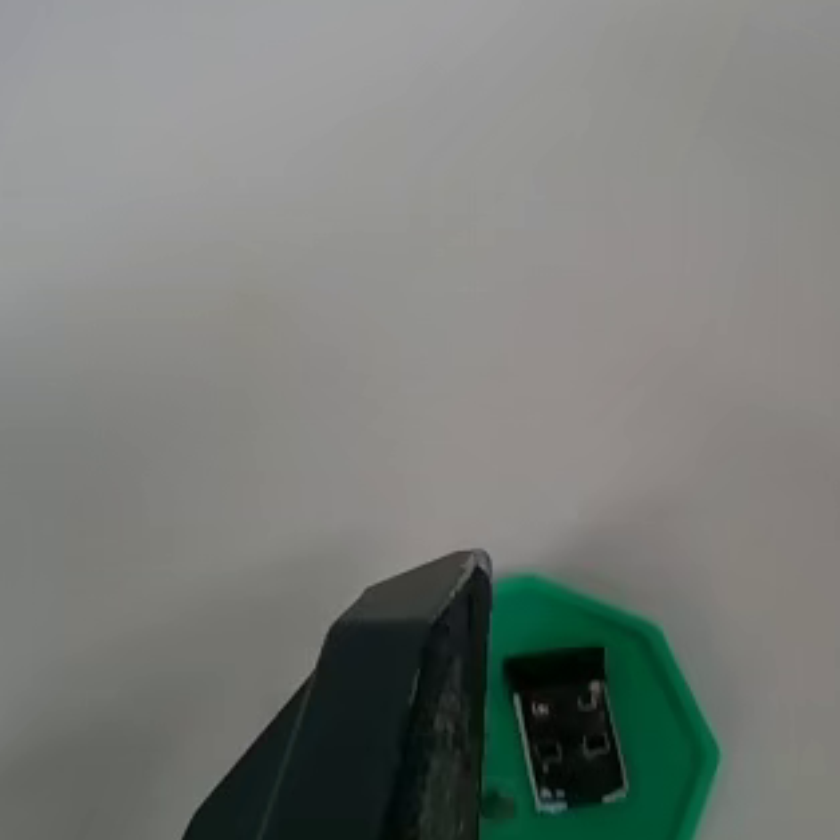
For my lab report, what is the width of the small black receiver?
1.2 cm.
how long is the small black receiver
2.0 cm.
